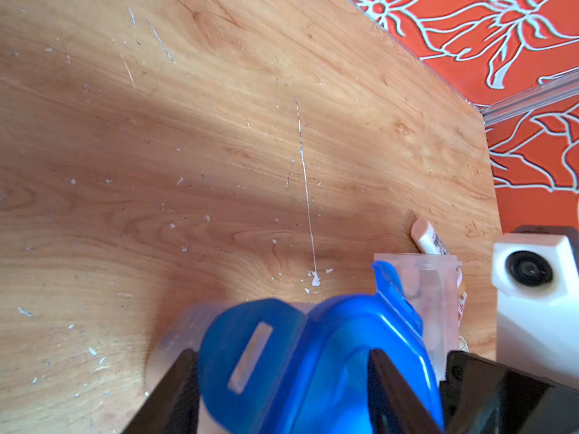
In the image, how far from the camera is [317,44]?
0.329 m

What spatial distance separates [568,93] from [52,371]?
93.3 centimetres

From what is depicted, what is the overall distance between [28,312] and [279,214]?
0.570ft

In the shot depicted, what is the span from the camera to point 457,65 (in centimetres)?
57.4

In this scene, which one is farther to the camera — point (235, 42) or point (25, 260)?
point (235, 42)

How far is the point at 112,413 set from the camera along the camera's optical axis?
6.74 inches

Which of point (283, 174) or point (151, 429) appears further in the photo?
point (283, 174)

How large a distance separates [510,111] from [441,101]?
322 mm

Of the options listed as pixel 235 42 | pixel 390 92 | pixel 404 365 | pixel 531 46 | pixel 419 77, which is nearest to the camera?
pixel 404 365

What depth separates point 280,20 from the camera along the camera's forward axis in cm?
29.8

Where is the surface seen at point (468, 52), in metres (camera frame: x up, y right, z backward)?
(0.294, 0.341, -0.545)

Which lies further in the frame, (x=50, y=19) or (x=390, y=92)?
(x=390, y=92)

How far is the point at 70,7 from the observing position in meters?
0.181

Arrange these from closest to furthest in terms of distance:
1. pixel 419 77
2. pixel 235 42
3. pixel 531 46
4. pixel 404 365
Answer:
pixel 404 365
pixel 235 42
pixel 419 77
pixel 531 46

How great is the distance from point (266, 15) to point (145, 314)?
276 millimetres

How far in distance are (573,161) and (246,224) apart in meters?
0.755

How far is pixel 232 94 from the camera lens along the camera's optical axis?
24.8 cm

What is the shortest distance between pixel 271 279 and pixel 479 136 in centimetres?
59.4

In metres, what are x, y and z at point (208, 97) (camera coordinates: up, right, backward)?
(0.092, -0.065, -0.234)

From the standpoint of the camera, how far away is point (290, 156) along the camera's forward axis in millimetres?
280

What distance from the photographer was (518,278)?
0.526 ft

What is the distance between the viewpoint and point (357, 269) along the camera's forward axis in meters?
0.317

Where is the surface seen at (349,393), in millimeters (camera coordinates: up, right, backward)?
(-56, 20, -104)
